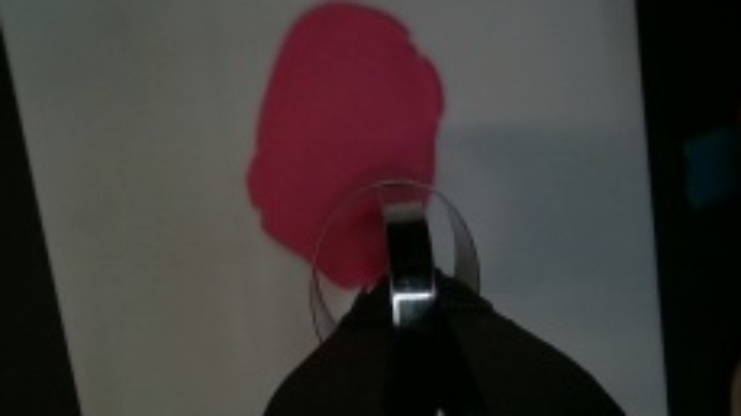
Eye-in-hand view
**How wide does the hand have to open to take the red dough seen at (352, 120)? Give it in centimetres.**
Approx. 8 centimetres

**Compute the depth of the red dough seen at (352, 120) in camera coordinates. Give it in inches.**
Approx. 9 inches

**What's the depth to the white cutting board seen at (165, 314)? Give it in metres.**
Approx. 0.22 metres

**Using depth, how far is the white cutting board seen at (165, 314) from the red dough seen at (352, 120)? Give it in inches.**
Approx. 4 inches

